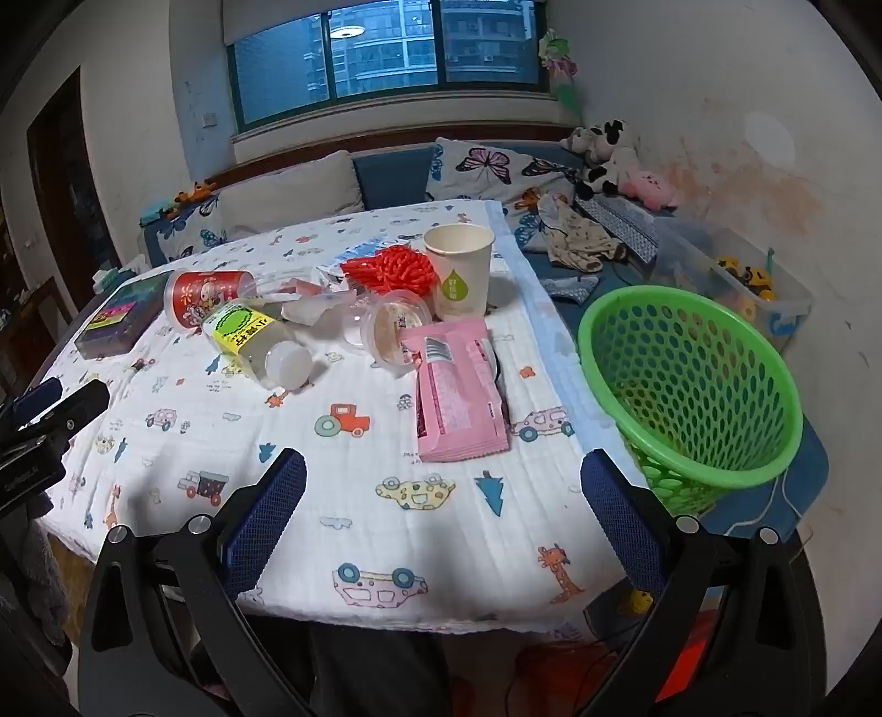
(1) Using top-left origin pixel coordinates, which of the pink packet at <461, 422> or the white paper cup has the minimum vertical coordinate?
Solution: the white paper cup
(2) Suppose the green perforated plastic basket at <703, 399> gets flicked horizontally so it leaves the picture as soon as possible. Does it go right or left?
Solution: right
